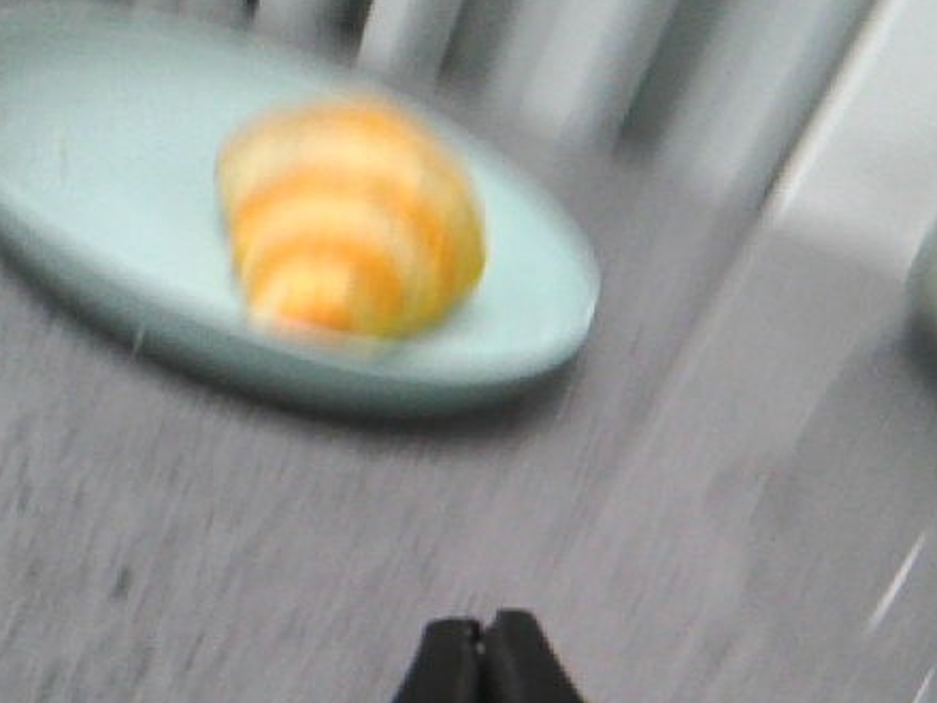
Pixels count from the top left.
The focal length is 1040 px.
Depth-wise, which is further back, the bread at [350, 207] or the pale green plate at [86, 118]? pale green plate
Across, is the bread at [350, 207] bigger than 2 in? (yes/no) yes
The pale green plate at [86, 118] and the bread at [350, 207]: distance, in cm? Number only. 12.1
